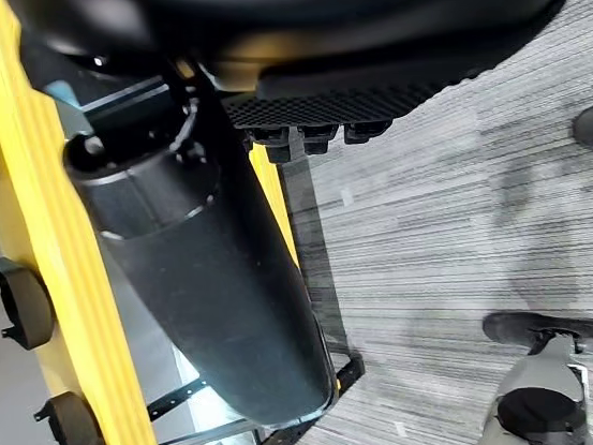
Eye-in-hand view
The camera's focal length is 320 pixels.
The picture puts point (x=277, y=32) at a depth of 5.1 cm.
In camera coordinates, point (x=359, y=346) has a depth of 84.0 cm.
Looking through the camera, point (x=588, y=122) is about 50.5 cm away.
In this photo, of point (x=531, y=250) and point (x=165, y=204), the one closer to the camera is point (x=165, y=204).
From where the picture was taken, point (x=423, y=317) is about 72.0 cm away.
